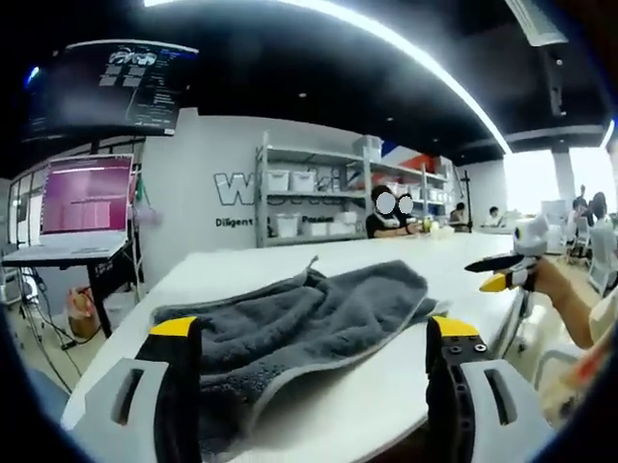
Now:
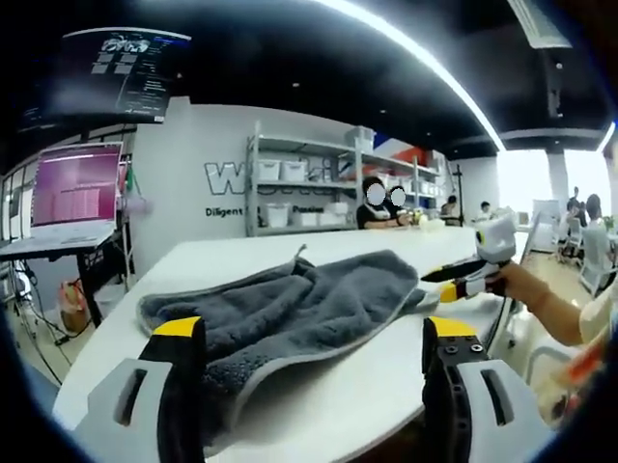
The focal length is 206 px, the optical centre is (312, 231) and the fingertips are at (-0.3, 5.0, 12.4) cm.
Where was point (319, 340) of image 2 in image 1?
[332, 351]
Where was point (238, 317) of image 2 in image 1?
[252, 328]
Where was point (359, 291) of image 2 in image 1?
[371, 302]
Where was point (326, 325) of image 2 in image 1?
[339, 335]
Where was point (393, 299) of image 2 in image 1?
[404, 308]
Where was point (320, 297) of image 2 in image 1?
[332, 308]
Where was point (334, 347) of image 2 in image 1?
[346, 356]
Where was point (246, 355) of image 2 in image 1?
[263, 365]
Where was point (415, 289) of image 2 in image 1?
[425, 298]
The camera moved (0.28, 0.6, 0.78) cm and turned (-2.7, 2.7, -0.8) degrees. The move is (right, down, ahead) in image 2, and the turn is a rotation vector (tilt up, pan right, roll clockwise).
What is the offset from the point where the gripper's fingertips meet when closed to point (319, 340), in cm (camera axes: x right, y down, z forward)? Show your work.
Match in image 1: (332, 351)
Lens distortion: too large to triangulate
Estimated depth ≈ 18.9 cm
Right of the camera ≈ 0.7 cm
Down from the camera ≈ 11.3 cm
From the fingertips = (right, down, depth) - fingertips = (0.7, 11.3, 18.9) - (-0.3, 5.0, 12.4) = (1.0, 6.3, 6.5) cm
Would closing now pinch that exact spot? no
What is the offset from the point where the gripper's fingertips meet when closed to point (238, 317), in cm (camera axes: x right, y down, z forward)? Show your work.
Match in image 1: (252, 328)
Lens distortion: too large to triangulate
Estimated depth ≈ 23.9 cm
Right of the camera ≈ -9.7 cm
Down from the camera ≈ 11.4 cm
From the fingertips = (right, down, depth) - fingertips = (-9.7, 11.4, 23.9) - (-0.3, 5.0, 12.4) = (-9.4, 6.4, 11.5) cm
Would closing now pinch that exact spot? no
